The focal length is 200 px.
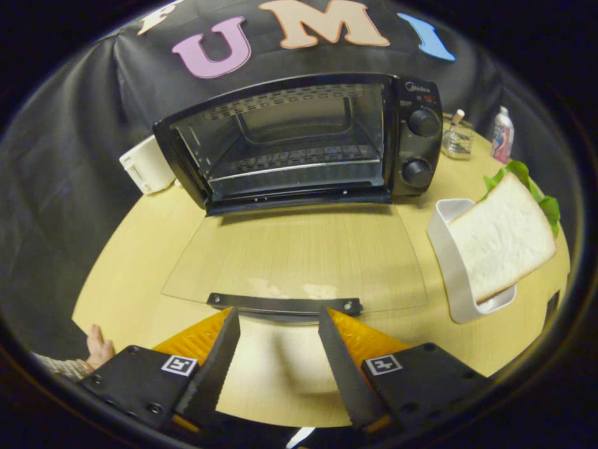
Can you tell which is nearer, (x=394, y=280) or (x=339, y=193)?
(x=394, y=280)

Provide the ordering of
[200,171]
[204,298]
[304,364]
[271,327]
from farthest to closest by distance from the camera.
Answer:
[200,171], [204,298], [271,327], [304,364]

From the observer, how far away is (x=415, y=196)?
0.891 feet

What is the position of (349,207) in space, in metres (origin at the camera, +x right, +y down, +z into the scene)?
(0.070, -0.027, 0.276)

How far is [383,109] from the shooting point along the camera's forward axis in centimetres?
17.3

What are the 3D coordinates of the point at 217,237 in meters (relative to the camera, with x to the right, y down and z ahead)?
(-0.116, 0.021, 0.276)

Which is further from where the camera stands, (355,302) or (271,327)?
(271,327)

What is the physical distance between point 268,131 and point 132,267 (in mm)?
409

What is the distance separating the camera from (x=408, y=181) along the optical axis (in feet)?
0.719

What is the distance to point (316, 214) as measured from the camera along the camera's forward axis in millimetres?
276

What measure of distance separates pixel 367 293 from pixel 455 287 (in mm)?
96

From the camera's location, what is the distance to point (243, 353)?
160 millimetres

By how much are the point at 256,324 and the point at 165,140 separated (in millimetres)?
271

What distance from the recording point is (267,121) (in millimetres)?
371

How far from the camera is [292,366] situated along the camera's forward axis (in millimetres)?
146

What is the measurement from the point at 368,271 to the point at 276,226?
136 mm

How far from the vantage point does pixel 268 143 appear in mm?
384

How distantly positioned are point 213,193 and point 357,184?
0.205m

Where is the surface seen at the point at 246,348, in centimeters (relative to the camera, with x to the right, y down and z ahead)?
(-5.1, 14.2, 16.5)

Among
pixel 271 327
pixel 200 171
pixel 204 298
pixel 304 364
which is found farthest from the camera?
pixel 200 171

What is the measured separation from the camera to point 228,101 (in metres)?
0.171

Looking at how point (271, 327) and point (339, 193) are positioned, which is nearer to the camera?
point (271, 327)

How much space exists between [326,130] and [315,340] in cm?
39.9
